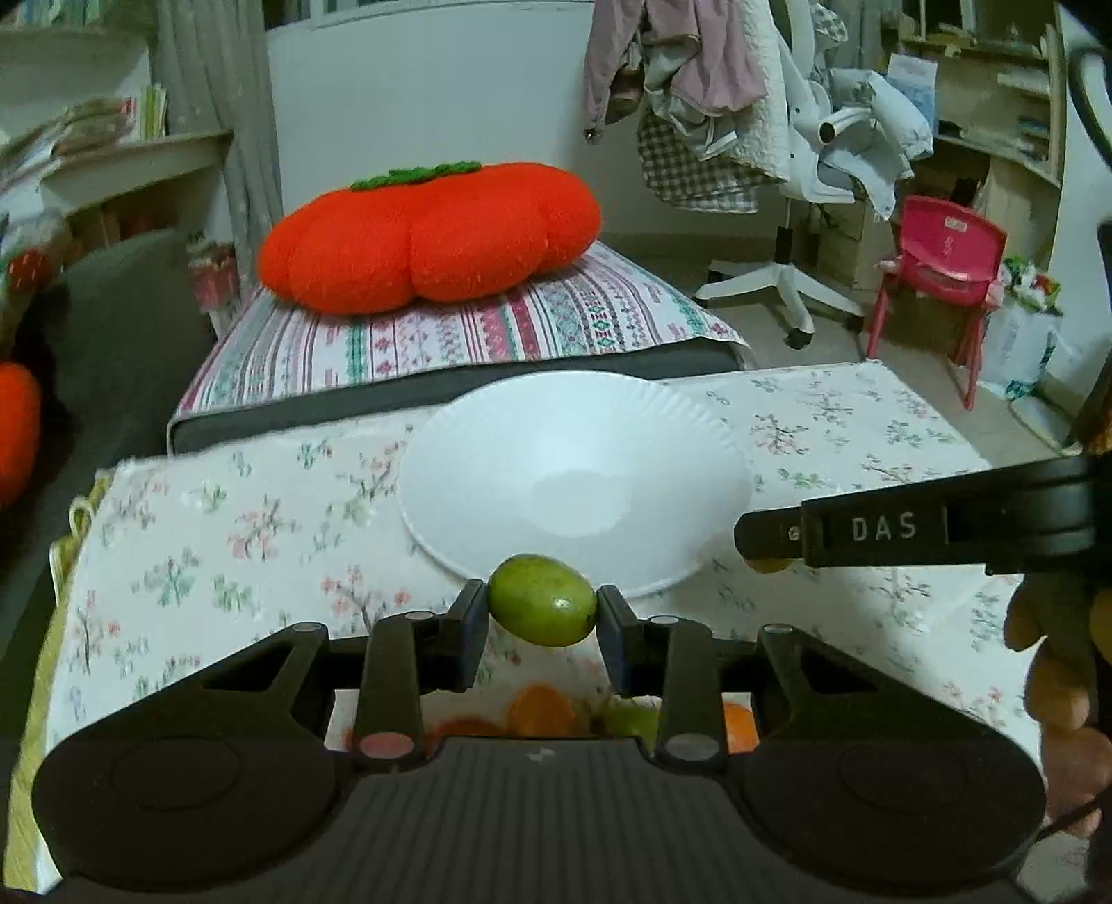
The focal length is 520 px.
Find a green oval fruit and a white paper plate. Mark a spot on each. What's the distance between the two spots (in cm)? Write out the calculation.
Green oval fruit: pixel (541, 609), depth ≈ 14.2 cm
White paper plate: pixel (479, 480), depth ≈ 33.1 cm
Gap across the image ≈ 5.2 cm
Depth gap = 33.1 − 14.2 = 18.9 cm
Distance = √(gap across the image² + depth gap²) = √(5.2² + 18.9²) = 19.6 cm
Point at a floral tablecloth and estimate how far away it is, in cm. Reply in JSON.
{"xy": [208, 529], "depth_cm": 31.2}
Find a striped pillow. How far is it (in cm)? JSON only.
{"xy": [458, 334], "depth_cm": 43.1}
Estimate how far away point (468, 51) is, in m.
1.304
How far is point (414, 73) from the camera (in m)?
1.328
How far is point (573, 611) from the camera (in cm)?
14.3
